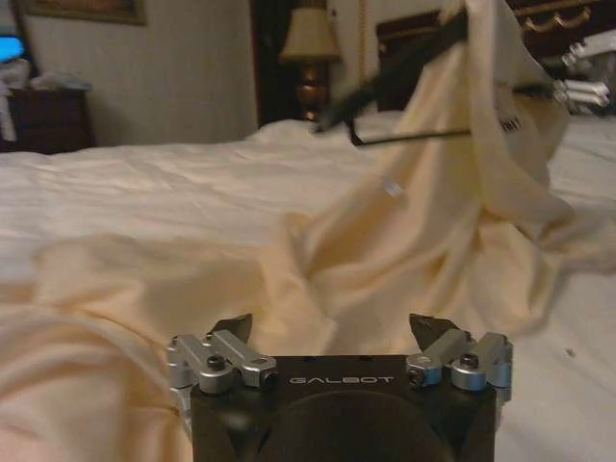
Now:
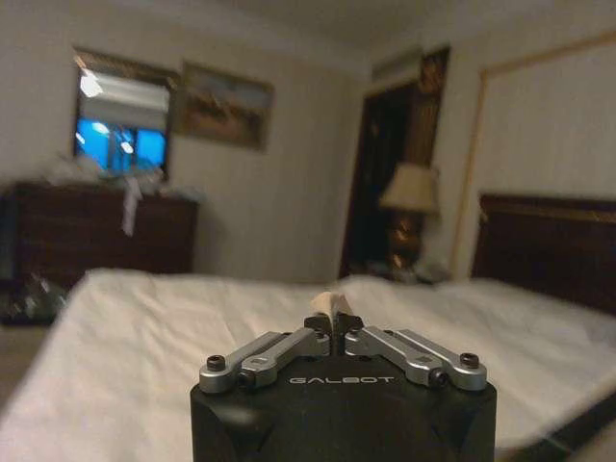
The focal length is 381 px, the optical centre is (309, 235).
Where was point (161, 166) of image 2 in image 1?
[23, 55]
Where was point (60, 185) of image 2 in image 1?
out of view
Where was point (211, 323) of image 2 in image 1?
[114, 168]
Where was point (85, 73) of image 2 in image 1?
out of view
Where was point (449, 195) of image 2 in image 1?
[348, 36]
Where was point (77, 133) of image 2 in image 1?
out of view
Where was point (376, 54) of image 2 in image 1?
out of view
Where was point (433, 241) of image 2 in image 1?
[341, 88]
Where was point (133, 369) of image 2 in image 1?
[31, 197]
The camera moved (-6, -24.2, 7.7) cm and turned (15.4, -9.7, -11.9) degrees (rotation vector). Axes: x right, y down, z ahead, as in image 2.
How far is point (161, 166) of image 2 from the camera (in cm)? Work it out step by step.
Match in image 1: (23, 55)
Lens distortion: small
With the camera's turn undone = (23, 55) rotated by (-15.4, 9.7, 11.9) degrees = (158, 140)
Parallax in y = 140 - 166 = -26 px
Pixels from centre = 140 - 235 = -95 px
Depth = (focal length × move down - pixels from centre × move ahead) / parallax = (381 × (-24.2) - (-95) × 7.7) / (-26) = (-9220.2 - (-731.5)) / (-26) = -8488.7 / (-26) = 326.5 cm
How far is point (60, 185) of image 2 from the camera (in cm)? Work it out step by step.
Match in image 1: out of view, so can't triangulate
Depth by eye ≈ 257.6 cm
